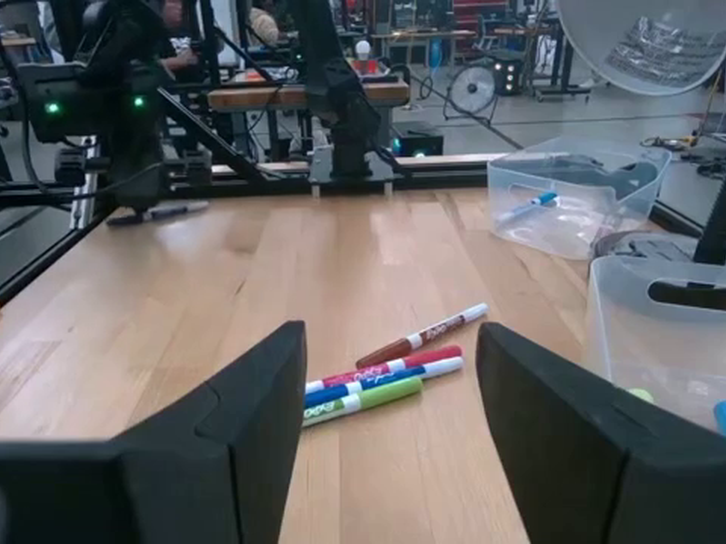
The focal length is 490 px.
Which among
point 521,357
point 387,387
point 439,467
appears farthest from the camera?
point 387,387

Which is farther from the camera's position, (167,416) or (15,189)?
(15,189)

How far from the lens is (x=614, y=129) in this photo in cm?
340.8

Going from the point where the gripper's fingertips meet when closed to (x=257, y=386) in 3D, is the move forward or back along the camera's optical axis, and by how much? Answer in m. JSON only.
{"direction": "back", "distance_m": 0.036}

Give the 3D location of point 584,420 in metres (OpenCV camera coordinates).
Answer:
(0.030, 0.020, 0.067)

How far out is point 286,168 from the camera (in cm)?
78.7

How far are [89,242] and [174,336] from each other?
11.27 inches

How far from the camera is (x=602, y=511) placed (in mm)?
64

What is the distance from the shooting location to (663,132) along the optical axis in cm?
336.2

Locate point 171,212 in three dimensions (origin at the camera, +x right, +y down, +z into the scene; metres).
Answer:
(-0.273, -0.085, 0.687)

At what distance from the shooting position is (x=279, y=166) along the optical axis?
790mm

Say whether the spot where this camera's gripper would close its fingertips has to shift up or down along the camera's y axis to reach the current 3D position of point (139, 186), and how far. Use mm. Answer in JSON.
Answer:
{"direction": "up", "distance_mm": 117}

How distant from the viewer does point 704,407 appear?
324 millimetres

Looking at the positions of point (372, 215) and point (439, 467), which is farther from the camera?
point (372, 215)

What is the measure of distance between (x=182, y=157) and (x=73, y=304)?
0.794 ft

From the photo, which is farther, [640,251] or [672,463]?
[640,251]

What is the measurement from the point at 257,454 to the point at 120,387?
0.34 m

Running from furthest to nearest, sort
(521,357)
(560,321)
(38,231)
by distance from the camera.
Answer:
(38,231)
(560,321)
(521,357)

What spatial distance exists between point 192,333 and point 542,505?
1.263 ft

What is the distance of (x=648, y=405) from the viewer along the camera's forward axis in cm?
7.0

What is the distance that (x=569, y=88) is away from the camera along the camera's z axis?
415.1cm

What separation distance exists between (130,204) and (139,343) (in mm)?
220

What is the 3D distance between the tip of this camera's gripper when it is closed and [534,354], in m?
0.03

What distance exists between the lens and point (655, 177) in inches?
22.79

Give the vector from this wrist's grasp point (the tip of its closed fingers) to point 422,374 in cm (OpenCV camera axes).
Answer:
(3.6, 5.4, 24.3)

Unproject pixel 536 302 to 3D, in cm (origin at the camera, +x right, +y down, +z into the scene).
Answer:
(15.6, 2.8, 44.9)

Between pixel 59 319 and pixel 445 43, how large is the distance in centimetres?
396.4
